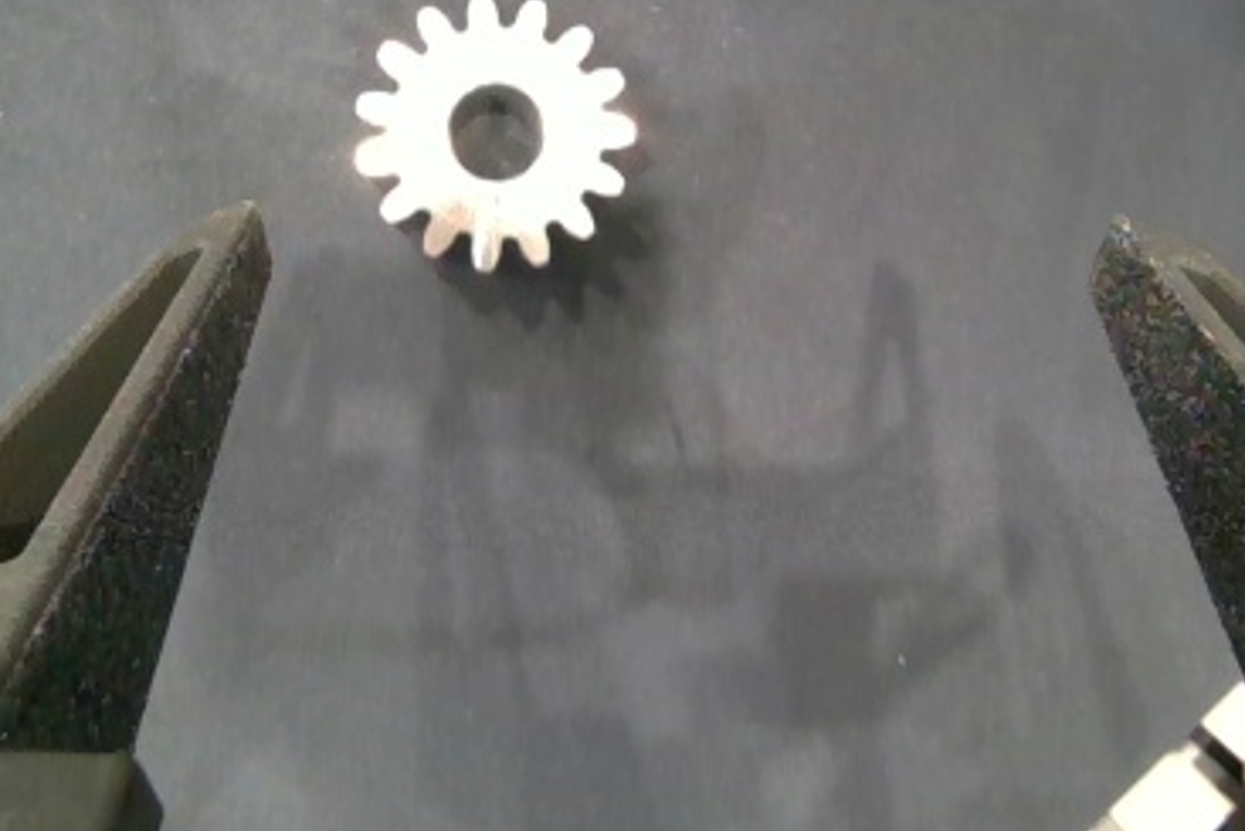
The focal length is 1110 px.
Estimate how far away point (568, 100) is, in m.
0.168
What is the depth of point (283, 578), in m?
0.190
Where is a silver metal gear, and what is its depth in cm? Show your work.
Pixel: (496, 59)
Edges: (381, 132), (636, 132)
Size in pixels = 636 - 381 = 255 px
Real size ~ 3.8 cm
Depth = focal length * real size / size in pixels = 1110 * 3.8 / 255 = 16.5 cm
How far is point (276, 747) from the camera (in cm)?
19.1
